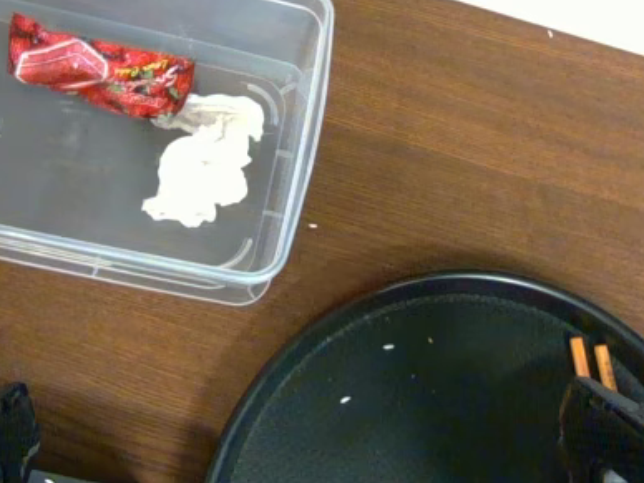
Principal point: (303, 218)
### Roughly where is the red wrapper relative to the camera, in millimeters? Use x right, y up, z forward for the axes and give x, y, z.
(-121, 96, 380)

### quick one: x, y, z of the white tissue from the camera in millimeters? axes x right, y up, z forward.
(-56, 69, 372)

